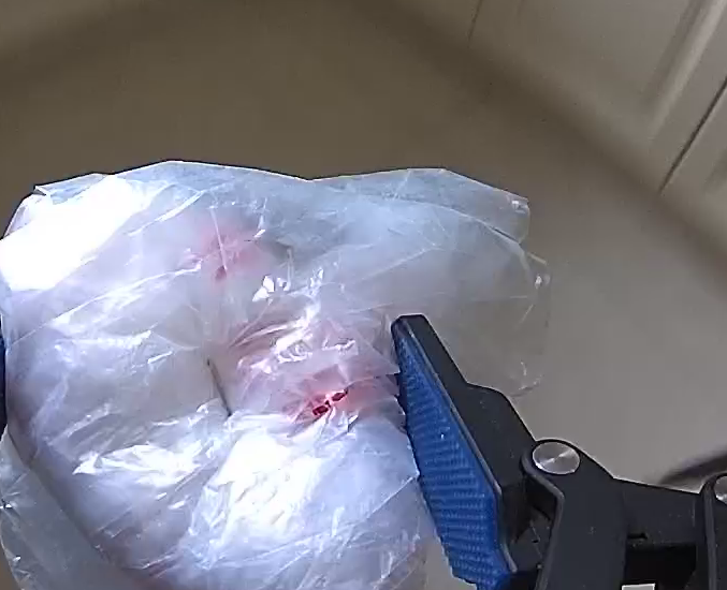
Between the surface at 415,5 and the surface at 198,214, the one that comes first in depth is the surface at 198,214.
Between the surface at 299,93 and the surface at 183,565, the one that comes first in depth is the surface at 183,565.
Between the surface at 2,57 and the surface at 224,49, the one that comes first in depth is the surface at 2,57.
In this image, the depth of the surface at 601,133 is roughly 978 millimeters.
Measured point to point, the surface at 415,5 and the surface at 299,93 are 291 millimeters apart.
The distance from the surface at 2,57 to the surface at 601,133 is 946 millimeters.
